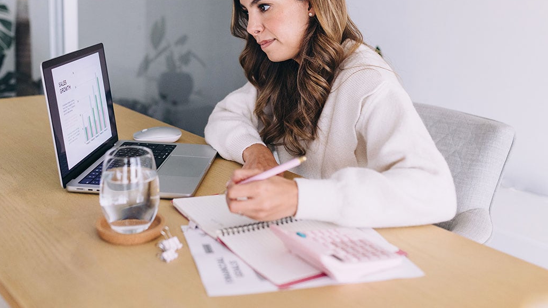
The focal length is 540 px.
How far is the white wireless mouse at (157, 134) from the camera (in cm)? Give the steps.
Edges: (133, 134), (181, 134)
Real size: about 13.8 cm
Size in pixels = 181 - 133 = 48 px
Distance from the camera = focal length * real size / size in pixels = 540 * 13.8 / 48 = 155.2 cm
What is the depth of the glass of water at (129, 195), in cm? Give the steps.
Edges: (127, 145), (127, 234)
Real size: about 14.4 cm
Size in pixels = 234 - 145 = 89 px
Distance from the camera = focal length * real size / size in pixels = 540 * 14.4 / 89 = 87.4 cm
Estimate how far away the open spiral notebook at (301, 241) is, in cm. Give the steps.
Edges: (172, 204), (400, 264)
Real size: about 39.3 cm
Size in pixels = sqrt((400 - 172)^2 + (264 - 204)^2) = 236 px
Distance from the camera = focal length * real size / size in pixels = 540 * 39.3 / 236 = 89.9 cm
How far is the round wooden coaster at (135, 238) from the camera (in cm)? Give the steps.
Edges: (96, 230), (164, 227)
Real size: about 11.2 cm
Size in pixels = sqrt((164 - 96)^2 + (230 - 227)^2) = 68 px
Distance from the camera = focal length * real size / size in pixels = 540 * 11.2 / 68 = 88.9 cm
